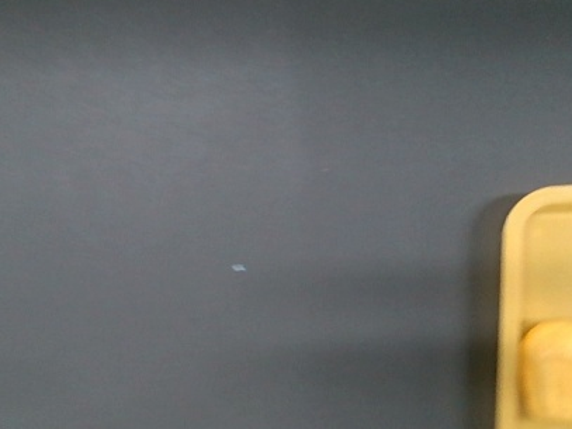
The depth of the surface at (225, 104) is 18.9 inches.
Measured from the camera, the potato near (562, 370) is 17.7 inches away.
A string stretched from the surface at (225, 104) to the potato near (562, 370) would measure 13.9 inches.
In camera coordinates, the surface at (263, 260) has a depth of 19.3 inches.
